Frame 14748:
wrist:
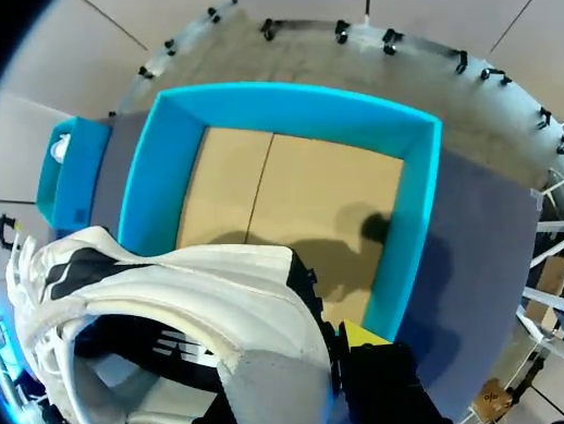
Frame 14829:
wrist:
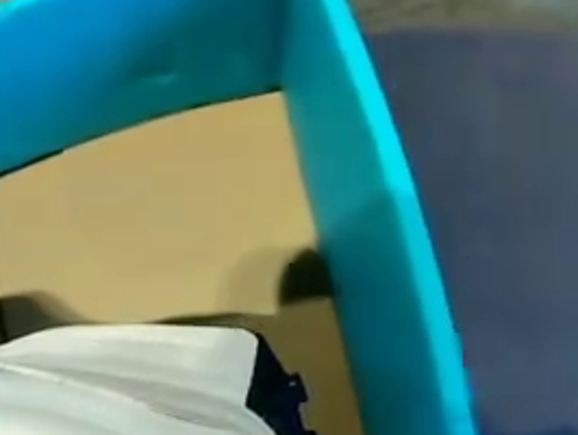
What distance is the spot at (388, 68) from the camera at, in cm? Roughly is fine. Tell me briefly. 31 cm, roughly.
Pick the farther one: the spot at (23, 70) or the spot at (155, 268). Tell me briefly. Looks like the spot at (155, 268).
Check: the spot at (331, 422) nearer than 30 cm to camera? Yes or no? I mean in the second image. Yes
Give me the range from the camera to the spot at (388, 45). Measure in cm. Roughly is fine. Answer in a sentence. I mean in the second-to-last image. I'd say 107 cm.
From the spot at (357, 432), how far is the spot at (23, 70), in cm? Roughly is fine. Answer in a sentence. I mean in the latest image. They're about 27 cm apart.
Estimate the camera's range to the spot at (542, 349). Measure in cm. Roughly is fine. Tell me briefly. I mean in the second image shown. Approximately 27 cm.
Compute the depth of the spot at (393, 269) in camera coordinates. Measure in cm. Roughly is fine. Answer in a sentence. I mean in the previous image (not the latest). It's roughly 23 cm from the lens.
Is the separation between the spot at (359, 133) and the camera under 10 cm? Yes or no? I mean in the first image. No
